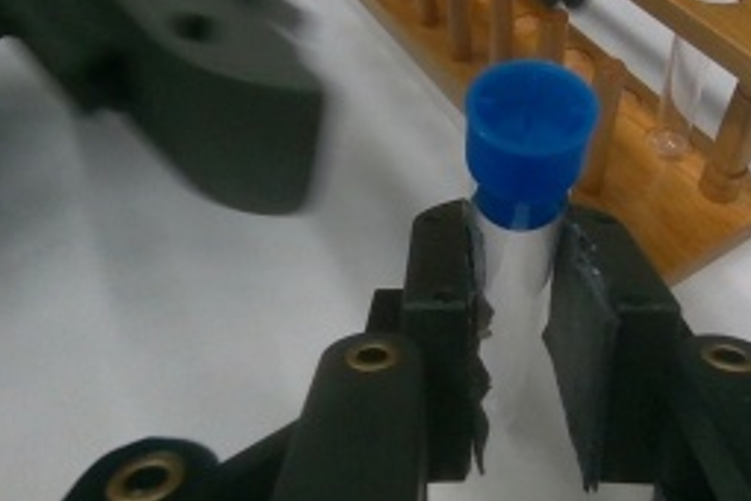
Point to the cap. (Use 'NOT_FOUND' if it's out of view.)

(531,142)

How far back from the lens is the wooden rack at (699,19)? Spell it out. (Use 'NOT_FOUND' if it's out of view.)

one hundred eighty-six millimetres

